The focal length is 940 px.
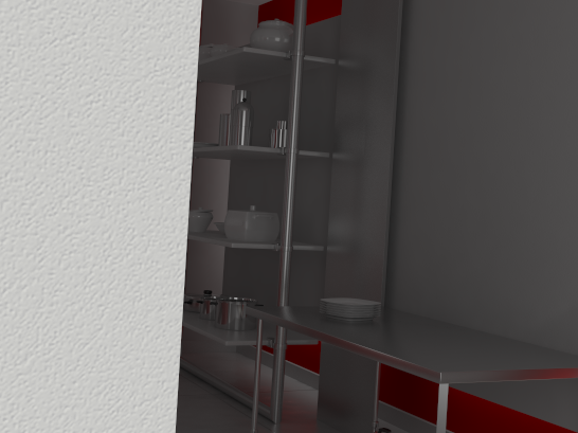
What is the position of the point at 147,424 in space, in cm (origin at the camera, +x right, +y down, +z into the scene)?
(-12, 18, 80)

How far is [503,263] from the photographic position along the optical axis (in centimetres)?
375

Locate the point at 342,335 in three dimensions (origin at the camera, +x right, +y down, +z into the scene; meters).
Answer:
(0.20, 0.44, 3.46)

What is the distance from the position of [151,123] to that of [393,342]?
8.69 ft

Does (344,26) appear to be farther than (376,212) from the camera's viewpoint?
Yes

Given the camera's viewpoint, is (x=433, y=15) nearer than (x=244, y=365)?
Yes

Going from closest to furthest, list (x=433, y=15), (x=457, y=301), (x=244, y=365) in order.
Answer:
(x=457, y=301)
(x=433, y=15)
(x=244, y=365)

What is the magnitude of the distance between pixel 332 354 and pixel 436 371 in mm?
2117

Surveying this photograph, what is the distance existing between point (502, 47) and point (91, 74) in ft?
10.7

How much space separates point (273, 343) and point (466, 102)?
1680mm

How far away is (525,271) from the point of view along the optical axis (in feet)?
11.9

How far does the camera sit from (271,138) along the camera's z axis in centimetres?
511

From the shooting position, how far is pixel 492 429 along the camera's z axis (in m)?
4.25

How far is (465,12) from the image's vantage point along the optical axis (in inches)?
160

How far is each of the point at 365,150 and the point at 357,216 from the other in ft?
1.10

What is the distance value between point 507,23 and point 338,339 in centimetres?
148

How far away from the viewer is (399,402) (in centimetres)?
498

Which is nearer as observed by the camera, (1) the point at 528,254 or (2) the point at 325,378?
(1) the point at 528,254

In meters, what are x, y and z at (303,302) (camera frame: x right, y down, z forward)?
(0.08, 0.49, 5.42)

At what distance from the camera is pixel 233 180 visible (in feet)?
21.4

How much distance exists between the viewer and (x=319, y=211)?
5.29 metres

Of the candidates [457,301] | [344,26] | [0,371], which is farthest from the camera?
[344,26]

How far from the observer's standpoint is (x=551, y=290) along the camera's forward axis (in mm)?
3484
